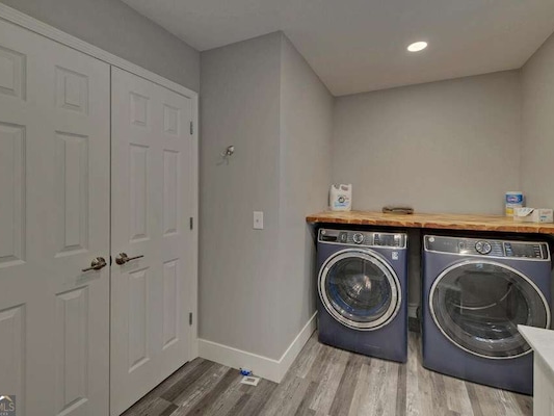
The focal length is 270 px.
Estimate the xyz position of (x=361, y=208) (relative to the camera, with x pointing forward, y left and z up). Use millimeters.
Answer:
(2943, -946, -5)

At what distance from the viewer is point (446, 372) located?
1876 millimetres

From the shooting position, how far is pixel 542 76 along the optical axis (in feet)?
6.22

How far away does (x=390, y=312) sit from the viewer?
2.00 m

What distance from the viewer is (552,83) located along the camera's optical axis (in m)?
1.76

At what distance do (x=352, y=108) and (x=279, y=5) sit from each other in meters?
1.63

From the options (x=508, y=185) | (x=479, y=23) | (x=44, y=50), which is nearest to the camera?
(x=44, y=50)

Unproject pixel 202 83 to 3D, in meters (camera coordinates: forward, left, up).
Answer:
(2.10, 0.58, 0.97)

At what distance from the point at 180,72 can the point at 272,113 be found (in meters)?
0.75

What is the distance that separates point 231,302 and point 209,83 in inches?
66.2

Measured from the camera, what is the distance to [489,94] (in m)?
2.39

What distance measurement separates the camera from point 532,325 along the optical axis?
1650 millimetres

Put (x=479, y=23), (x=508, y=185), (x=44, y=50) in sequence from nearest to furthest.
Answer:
(x=44, y=50)
(x=479, y=23)
(x=508, y=185)

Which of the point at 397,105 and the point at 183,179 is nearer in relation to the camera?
the point at 183,179

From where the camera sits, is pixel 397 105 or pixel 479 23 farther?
pixel 397 105

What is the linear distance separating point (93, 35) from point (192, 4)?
57 cm

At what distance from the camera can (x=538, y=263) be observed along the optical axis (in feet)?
5.28

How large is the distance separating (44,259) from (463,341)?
2.55 m

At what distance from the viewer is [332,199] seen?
9.15ft

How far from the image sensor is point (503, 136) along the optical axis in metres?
2.36

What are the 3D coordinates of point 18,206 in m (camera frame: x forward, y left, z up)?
(1.20, 1.12, 0.01)

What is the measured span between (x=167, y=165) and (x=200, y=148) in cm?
34
